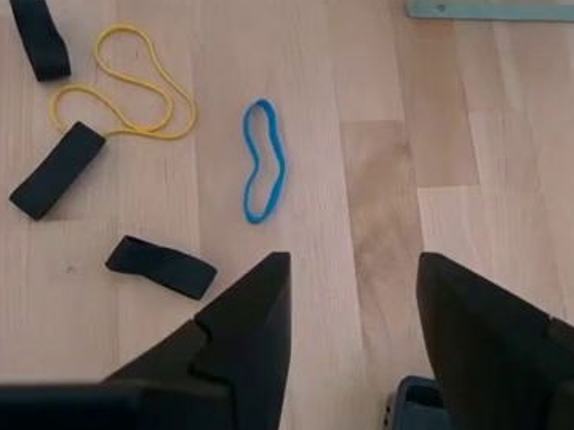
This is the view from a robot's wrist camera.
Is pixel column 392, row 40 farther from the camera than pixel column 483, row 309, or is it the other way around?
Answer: pixel column 392, row 40
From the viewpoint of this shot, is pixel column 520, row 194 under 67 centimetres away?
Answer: yes
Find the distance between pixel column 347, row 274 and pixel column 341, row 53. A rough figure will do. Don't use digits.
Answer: fifteen centimetres
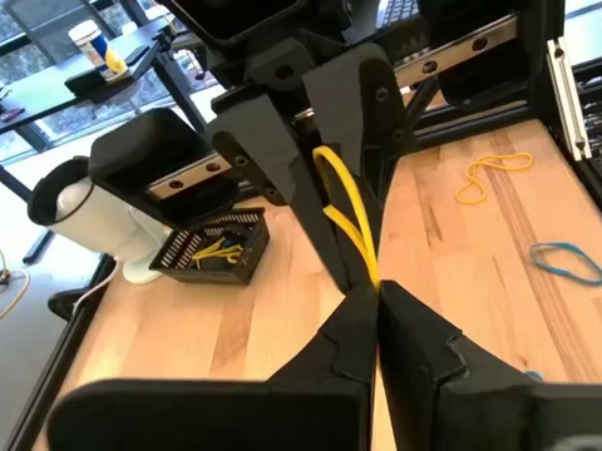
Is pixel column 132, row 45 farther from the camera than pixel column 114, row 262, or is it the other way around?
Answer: pixel column 132, row 45
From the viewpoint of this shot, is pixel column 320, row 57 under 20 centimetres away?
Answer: yes
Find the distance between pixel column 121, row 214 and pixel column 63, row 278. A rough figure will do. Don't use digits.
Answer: two hundred thirteen centimetres
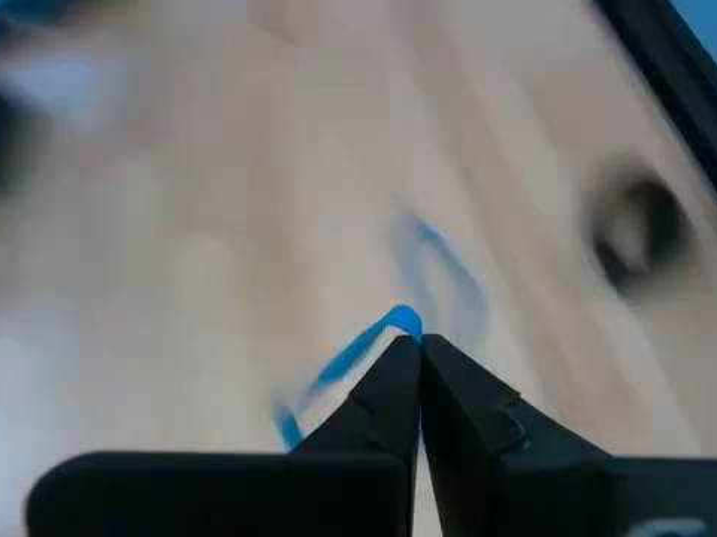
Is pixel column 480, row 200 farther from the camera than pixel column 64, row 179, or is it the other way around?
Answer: pixel column 64, row 179
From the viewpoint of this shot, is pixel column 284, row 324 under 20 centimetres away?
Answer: no
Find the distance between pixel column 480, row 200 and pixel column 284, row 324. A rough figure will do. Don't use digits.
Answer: twelve centimetres
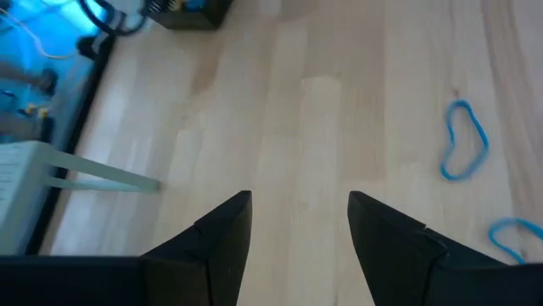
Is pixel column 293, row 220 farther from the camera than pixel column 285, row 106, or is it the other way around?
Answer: pixel column 285, row 106
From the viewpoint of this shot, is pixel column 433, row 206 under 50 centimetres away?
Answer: yes
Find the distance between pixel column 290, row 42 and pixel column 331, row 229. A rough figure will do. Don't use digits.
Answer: twenty-five centimetres
